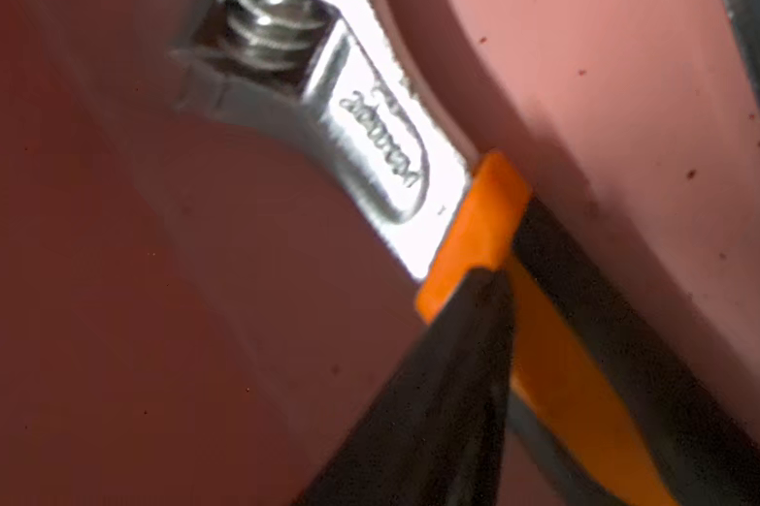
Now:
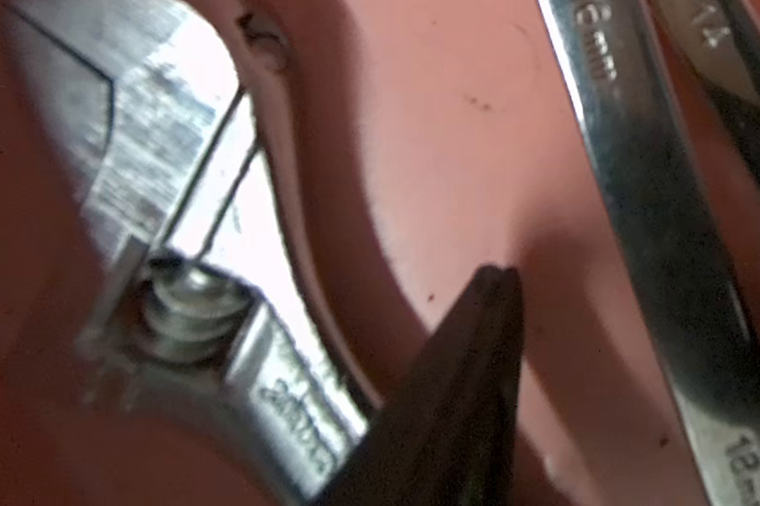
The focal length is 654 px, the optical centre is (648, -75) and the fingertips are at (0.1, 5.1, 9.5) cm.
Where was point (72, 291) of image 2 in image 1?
[160, 2]
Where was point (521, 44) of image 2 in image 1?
out of view
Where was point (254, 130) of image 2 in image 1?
out of view
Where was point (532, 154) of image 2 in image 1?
out of view
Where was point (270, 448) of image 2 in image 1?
[348, 153]
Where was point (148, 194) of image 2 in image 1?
out of view
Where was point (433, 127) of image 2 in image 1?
out of view
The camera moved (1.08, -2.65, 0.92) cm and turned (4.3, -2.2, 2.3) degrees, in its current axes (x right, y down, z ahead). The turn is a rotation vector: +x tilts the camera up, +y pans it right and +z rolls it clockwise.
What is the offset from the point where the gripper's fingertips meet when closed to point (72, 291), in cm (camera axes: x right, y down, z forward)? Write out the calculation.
In image 1: (160, 2)
Lens distortion: small, but non-square pixels can throw off triangulation
Depth by eye ~ 9.4 cm
Right of the camera ~ -8.3 cm
Down from the camera ~ 4.9 cm
Offset = (right, down, depth) - fingertips = (-8.3, 4.9, 9.4) - (0.1, 5.1, 9.5) = (-8.4, -0.2, -0.1) cm
Would closing now pinch that exact spot? no
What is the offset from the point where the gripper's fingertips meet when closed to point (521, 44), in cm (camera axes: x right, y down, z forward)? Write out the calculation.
In image 1: out of view, so can't triangulate
Depth by eye ~ 10.0 cm
Right of the camera = (x - centre x) * depth / focal length = (521 - 648) * 10.0 / 654 = -1.9 cm
Down from the camera = (y - centre y) * depth / focal length = (44 - (-75)) * 10.0 / 654 = 1.8 cm
Offset = (right, down, depth) - fingertips = (-1.9, 1.8, 10.0) - (0.1, 5.1, 9.5) = (-2.0, -3.3, 0.5) cm
Would closing now pinch that exact spot? no
